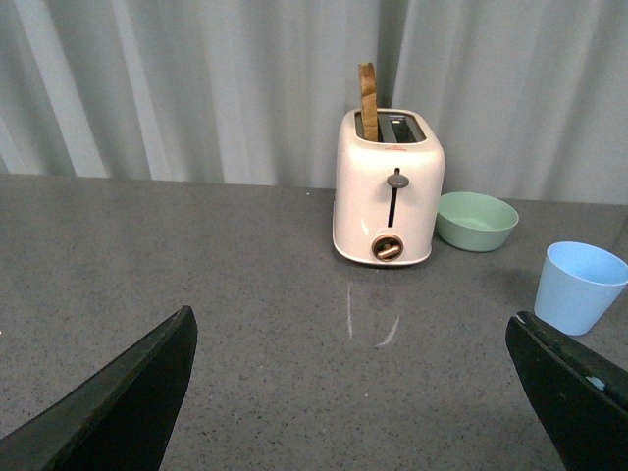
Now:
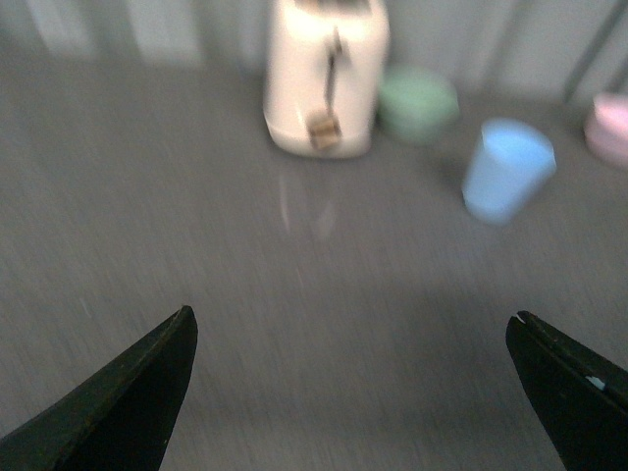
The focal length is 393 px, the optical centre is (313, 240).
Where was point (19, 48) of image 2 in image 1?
[133, 183]
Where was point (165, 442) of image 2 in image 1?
on the gripper
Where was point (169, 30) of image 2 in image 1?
[250, 163]
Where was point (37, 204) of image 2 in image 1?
[132, 315]
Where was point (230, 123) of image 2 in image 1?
[300, 240]
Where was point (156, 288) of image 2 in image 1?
[228, 400]
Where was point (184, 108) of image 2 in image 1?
[260, 228]
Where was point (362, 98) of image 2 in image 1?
[422, 217]
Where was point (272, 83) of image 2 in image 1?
[338, 206]
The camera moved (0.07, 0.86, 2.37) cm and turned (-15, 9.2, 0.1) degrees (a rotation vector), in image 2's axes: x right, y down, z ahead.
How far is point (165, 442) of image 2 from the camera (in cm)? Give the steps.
In image 1: it moves with the camera, so can't triangulate
Estimated depth ≈ 8.7 cm
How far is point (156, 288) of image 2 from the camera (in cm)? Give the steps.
In image 1: (228, 400)
Lens distortion: small
Without the rotation = (228, 400) rotated by (15, -9.2, -0.1) degrees = (167, 294)
Disparity in x = 167 - 156 = 11 px
Pixels from centre = 167 - 313 = -146 px
Depth = (focal length · move right - pixels from centre · move ahead) / disparity = (393 · 0.07 - (-146) · 2.37) / 11 = (27.51 - (-346.02)) / 11 = 373.53 / 11 = 34.0 cm
